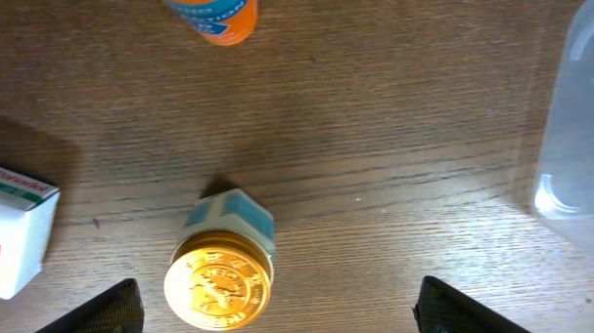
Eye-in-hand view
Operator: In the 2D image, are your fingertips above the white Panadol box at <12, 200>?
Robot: no
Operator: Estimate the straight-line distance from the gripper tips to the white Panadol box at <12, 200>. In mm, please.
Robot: 120 mm
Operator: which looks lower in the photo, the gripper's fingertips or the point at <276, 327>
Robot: the point at <276, 327>
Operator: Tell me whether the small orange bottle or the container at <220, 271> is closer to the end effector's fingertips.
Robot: the container
